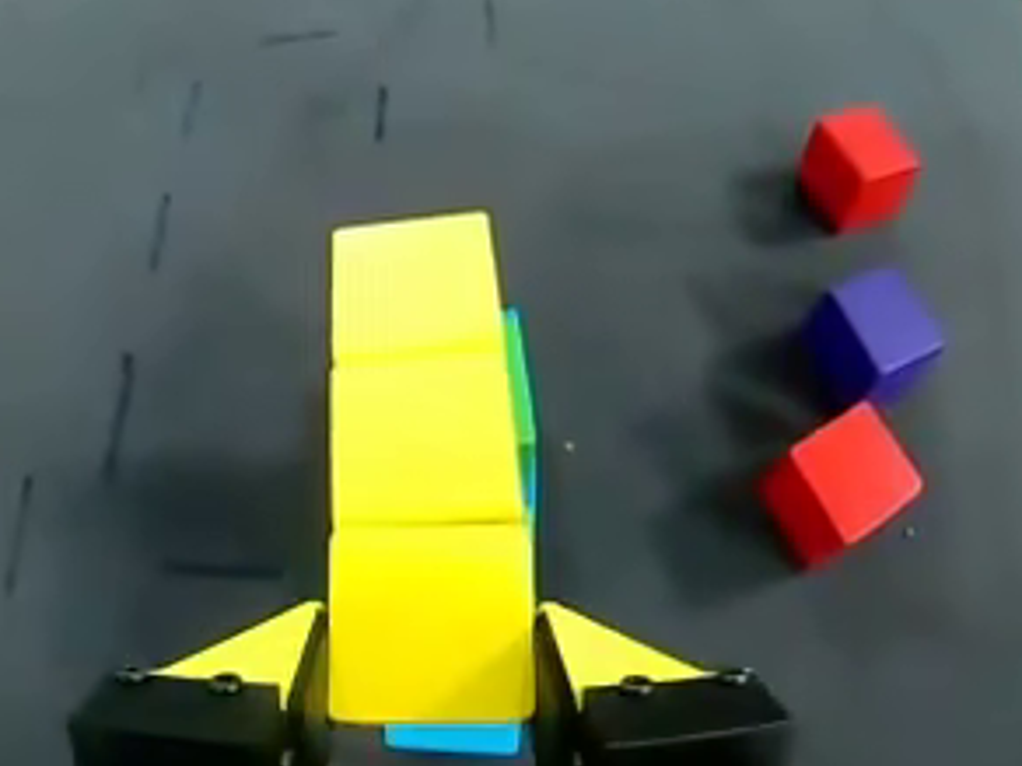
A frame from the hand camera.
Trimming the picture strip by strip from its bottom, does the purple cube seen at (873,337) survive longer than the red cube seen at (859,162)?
no

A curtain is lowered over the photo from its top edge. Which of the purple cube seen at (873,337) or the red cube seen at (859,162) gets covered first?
the red cube

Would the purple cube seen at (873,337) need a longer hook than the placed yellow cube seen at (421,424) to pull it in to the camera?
yes

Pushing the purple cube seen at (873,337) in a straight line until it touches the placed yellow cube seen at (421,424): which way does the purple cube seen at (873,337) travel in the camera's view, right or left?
left

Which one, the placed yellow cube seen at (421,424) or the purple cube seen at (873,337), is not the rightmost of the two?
the placed yellow cube

